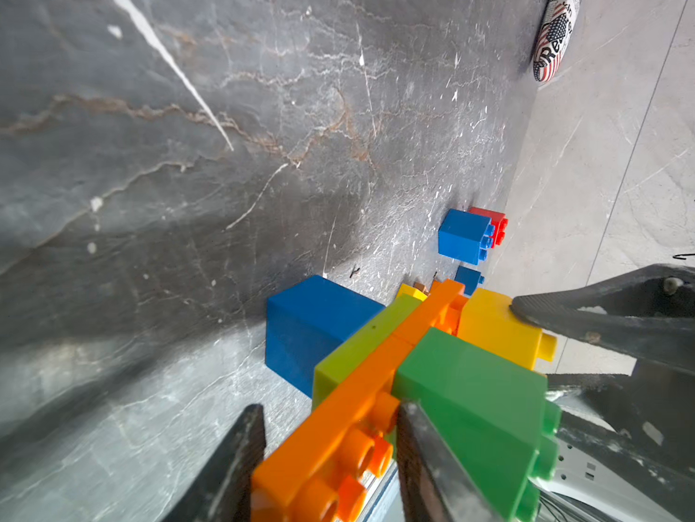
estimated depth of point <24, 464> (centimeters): 7
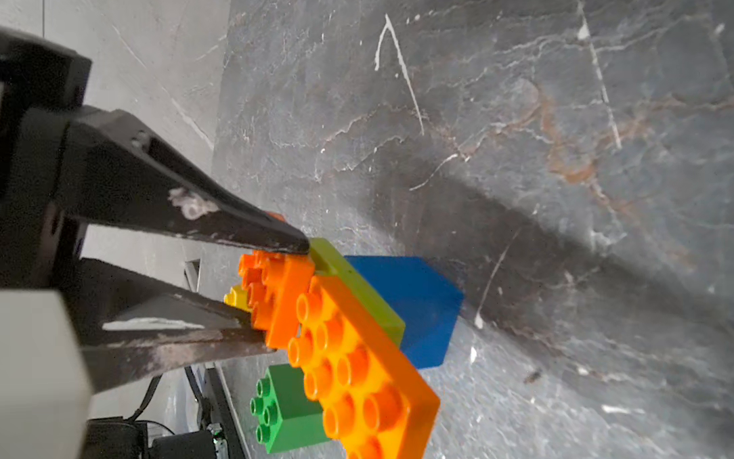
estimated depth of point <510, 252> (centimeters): 16
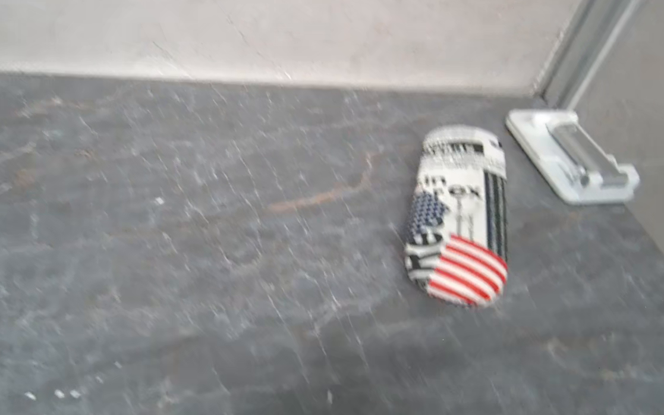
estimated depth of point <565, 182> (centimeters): 33
